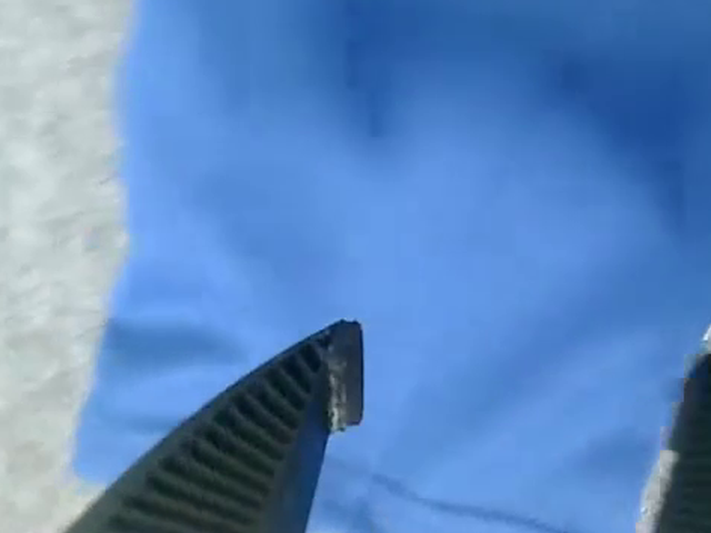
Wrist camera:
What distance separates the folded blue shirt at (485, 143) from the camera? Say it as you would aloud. Seven inches
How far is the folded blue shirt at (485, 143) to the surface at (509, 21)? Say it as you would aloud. One inch
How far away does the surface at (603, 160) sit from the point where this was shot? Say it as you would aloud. Six inches
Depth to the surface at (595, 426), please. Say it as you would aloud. Seven inches
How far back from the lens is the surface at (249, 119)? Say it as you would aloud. Seven inches
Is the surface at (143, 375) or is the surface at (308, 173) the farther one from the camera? The surface at (143, 375)
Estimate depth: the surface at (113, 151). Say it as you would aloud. Eight inches
